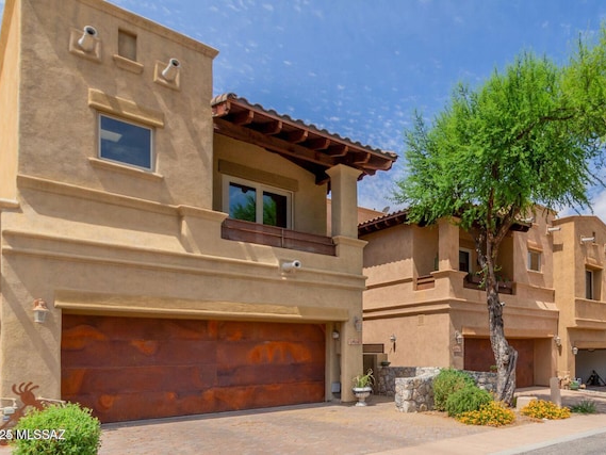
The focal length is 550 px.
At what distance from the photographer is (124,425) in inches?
471

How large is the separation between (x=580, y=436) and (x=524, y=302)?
11.9m

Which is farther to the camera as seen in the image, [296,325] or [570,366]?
[570,366]

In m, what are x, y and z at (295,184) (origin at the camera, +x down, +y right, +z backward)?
(-1.35, -0.23, -17.60)

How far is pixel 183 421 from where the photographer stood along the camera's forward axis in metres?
12.7

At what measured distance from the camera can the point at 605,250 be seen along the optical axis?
27712 mm

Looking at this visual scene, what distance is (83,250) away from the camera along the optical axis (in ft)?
37.9

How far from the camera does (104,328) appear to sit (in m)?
12.3

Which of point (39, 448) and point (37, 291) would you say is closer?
point (39, 448)

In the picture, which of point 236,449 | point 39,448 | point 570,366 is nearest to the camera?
point 39,448

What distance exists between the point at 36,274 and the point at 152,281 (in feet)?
8.07

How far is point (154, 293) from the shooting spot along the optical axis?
41.2 feet

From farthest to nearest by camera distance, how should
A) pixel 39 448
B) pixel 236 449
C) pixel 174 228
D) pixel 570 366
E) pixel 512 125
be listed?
pixel 570 366
pixel 512 125
pixel 174 228
pixel 236 449
pixel 39 448

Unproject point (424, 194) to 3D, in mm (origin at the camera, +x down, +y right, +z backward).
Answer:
(-1095, 4029, -18328)

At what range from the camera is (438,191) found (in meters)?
17.9

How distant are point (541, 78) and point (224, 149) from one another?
369 inches

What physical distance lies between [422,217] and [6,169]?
1358 centimetres

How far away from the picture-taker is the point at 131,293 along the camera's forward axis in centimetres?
1217

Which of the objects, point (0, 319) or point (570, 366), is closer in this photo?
point (0, 319)

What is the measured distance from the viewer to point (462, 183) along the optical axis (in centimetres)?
1690

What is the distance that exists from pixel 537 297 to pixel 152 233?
18.3 meters

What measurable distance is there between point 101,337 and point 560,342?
20681 millimetres

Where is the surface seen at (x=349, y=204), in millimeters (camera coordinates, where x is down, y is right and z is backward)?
(-719, 1440, -17006)
